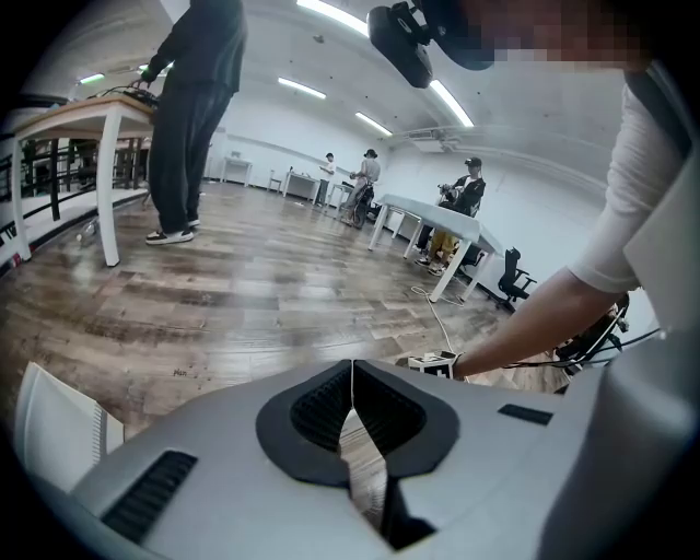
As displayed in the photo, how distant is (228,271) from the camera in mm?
734

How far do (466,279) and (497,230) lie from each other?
4.284 ft

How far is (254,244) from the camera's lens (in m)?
1.12

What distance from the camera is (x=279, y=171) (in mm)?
4872

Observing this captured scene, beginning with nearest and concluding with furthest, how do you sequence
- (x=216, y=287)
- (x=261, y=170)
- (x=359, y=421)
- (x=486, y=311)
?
(x=359, y=421)
(x=216, y=287)
(x=486, y=311)
(x=261, y=170)

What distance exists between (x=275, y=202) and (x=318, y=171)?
3199mm

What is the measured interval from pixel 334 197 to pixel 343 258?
5.03 meters

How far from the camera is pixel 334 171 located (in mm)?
4922

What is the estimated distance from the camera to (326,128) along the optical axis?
456.7 centimetres

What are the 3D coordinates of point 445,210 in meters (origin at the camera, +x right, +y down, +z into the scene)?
(0.820, -0.588, 1.253)

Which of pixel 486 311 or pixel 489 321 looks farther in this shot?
pixel 486 311

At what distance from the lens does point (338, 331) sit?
684mm

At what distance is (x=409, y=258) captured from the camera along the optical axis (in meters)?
2.78

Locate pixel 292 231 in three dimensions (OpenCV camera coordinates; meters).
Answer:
(-0.642, -0.522, 1.732)

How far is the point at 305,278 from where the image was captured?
974mm

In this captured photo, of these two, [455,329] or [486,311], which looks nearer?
[455,329]

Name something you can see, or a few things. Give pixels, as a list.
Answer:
- white-legged table (98, 119)
- person (186, 111)

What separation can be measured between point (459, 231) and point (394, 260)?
1.09 m
